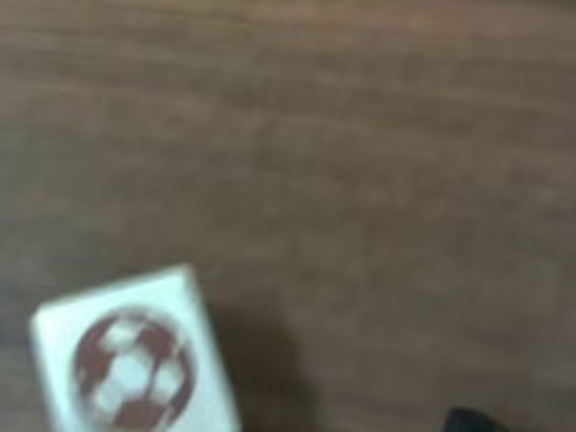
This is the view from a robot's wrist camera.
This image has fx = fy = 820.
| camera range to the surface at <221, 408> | 14.2 cm |
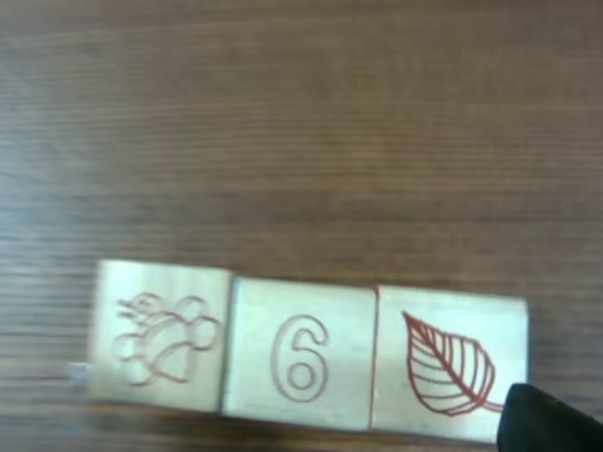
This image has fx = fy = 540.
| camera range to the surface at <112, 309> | 11.4 cm |
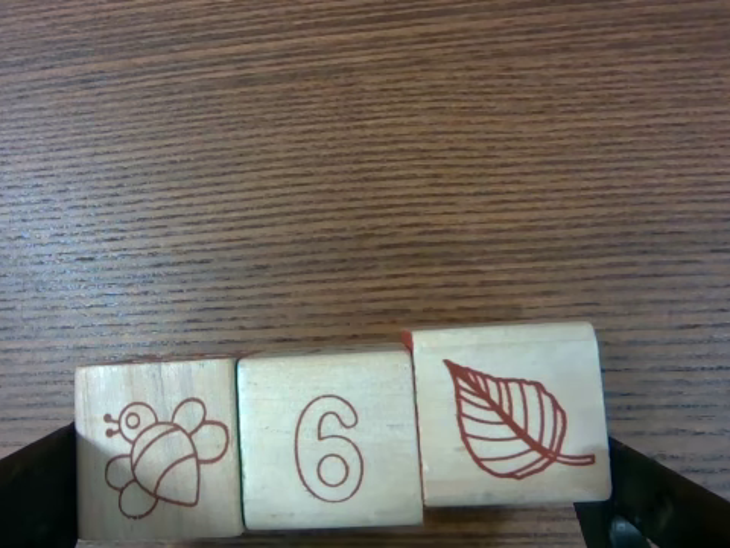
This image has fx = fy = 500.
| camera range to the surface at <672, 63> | 12.0 cm |
